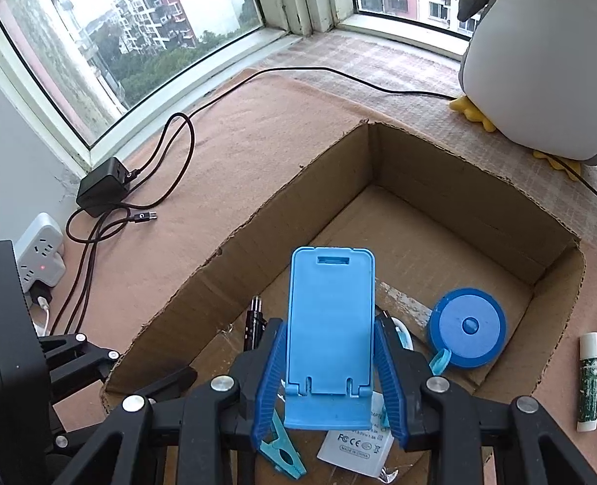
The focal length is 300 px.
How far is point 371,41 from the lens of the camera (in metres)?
0.383

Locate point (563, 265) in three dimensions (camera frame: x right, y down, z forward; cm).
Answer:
(15.5, 1.3, 12.8)

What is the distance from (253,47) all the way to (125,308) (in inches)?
16.66

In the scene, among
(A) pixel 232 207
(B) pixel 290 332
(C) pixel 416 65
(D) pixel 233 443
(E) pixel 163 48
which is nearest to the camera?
(D) pixel 233 443

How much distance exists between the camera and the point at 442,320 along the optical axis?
0.522 ft

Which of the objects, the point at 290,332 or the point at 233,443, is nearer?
the point at 233,443

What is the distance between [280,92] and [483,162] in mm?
251

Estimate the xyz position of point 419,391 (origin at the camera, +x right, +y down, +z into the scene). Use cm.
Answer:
(3.2, 4.0, 7.0)

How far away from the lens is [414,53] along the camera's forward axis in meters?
0.345

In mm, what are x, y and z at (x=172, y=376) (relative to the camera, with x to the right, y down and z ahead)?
(-84, 86, 173)

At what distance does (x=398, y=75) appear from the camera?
32.3 centimetres

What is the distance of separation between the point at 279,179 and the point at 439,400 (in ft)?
0.771

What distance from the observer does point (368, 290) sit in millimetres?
123

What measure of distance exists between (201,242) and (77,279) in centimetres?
18.0

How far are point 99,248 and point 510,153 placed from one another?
0.448 m

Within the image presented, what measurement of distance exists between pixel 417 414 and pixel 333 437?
9.3 centimetres

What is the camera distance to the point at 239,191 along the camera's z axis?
0.276m

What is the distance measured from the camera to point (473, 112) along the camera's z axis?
250mm

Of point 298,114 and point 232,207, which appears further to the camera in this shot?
point 298,114

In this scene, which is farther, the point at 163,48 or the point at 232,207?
the point at 163,48

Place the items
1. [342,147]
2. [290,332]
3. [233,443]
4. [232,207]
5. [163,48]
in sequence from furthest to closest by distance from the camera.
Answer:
[163,48]
[232,207]
[342,147]
[290,332]
[233,443]

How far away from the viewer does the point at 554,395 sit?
0.128 meters

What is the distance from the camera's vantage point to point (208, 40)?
0.396 meters
